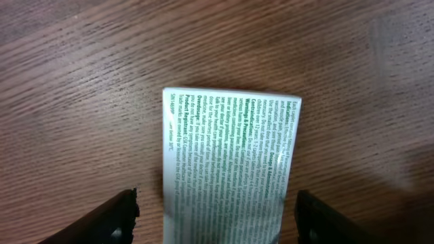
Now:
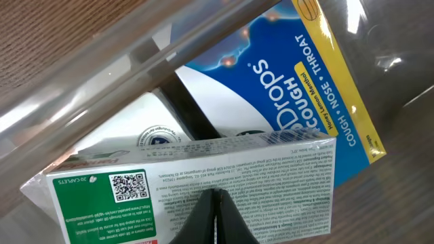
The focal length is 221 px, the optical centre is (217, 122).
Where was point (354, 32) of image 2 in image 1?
out of view
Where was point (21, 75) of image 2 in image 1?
out of view
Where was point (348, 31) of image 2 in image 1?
out of view
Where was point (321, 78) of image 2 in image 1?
out of view
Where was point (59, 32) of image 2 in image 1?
out of view
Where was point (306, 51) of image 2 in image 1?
out of view
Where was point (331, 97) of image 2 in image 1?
out of view
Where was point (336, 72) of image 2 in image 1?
out of view
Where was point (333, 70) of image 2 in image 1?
out of view
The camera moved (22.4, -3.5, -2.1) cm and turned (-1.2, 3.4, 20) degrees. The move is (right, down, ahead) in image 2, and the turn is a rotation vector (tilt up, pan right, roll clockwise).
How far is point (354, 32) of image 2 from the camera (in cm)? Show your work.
Match in image 1: out of view, so can't triangulate
Depth ≈ 14.9 cm
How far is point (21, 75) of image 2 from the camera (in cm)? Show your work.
Match in image 1: out of view, so can't triangulate
Depth ≈ 13.0 cm
